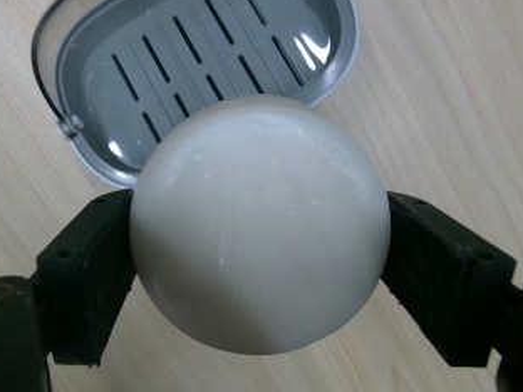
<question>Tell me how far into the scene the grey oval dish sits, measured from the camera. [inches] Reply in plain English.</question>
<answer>Around 7.3 in.</answer>
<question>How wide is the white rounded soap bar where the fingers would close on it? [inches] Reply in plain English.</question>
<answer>2.2 in, roughly.</answer>
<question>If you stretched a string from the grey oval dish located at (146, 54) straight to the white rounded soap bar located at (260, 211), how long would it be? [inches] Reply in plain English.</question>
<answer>I'd say 5.5 in.</answer>
